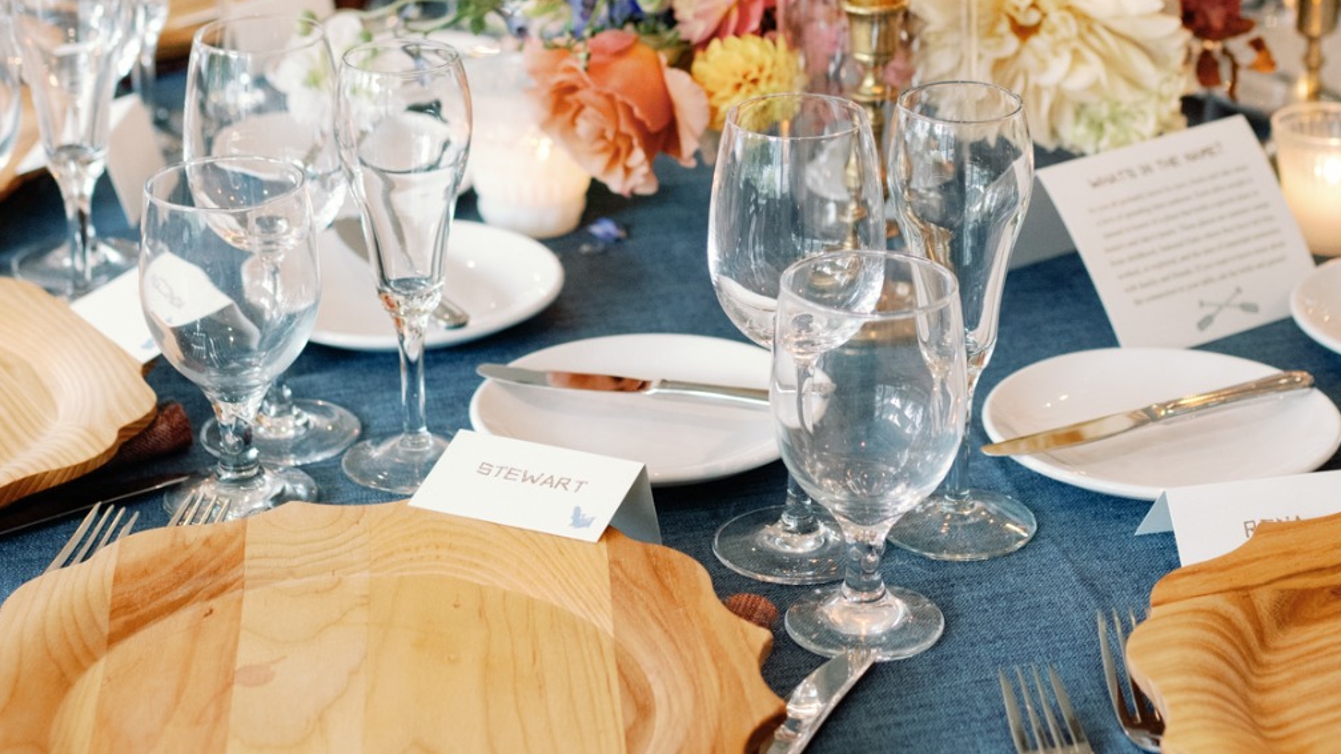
**3.2 feet: is the stemmed wine glass at pixel 754,244 farther than that from the camera? (Y/N)**
Y

**How much distance separates the camera from the clear drinking glass at pixel 974,241? No need to be exact. Don't use digits.**
five feet

**What's the distance to the small white plate at pixel 1159,445 from the camera position? No need to be exact. Don't use digits.**
five feet

**I'd like the distance from the camera to the point at 986,221. No need to be exact. Don't use digits.**
five feet

**In this picture, how far from the camera is the point at 75,380? No need to be exact. Don't use digits.**
five feet

**distance the point at 449,612 and the clear drinking glass at pixel 974,241
No need to be exact. Don't use digits.**
one foot

